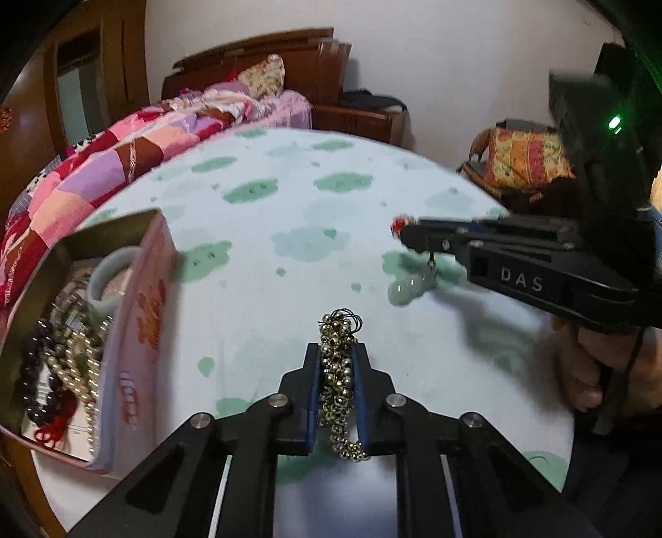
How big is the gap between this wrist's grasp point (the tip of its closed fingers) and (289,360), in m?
0.03

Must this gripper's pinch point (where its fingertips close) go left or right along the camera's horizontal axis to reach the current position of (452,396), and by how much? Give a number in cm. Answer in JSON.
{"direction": "right", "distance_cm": 6.7}

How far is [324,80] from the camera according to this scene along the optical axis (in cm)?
126.9

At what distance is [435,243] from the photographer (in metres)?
0.14

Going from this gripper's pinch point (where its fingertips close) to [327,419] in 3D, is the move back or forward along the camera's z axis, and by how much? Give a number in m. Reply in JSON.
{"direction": "back", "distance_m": 0.025}

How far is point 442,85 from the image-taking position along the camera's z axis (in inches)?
47.07

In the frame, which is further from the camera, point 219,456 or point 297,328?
point 297,328

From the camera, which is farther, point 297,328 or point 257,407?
point 297,328

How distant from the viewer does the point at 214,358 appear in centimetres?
13.7

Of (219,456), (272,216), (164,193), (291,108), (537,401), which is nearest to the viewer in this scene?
(219,456)

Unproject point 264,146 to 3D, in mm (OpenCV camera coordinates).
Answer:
(-111, -221, 351)

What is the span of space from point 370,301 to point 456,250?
6.7 centimetres

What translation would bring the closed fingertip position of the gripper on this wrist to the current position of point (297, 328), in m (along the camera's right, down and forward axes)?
(-0.022, -0.008, 0.024)

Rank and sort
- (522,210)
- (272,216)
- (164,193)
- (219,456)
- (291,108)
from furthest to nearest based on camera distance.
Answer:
1. (291,108)
2. (522,210)
3. (164,193)
4. (272,216)
5. (219,456)

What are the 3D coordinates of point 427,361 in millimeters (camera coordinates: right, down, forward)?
(55, 45, 140)

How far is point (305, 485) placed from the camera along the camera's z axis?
0.09m

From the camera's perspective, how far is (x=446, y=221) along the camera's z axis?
0.507 feet

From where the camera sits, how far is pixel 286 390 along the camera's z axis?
0.283 ft

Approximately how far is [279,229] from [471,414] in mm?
203

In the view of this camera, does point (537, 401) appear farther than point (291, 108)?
No

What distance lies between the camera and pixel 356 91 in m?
1.41

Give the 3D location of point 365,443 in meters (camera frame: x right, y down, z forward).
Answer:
(0.009, 0.047, 0.065)

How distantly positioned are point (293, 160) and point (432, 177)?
0.618 feet

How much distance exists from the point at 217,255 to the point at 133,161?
84.4 cm

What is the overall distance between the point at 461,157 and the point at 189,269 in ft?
6.30

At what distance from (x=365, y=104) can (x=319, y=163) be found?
1376 millimetres

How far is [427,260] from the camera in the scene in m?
0.20
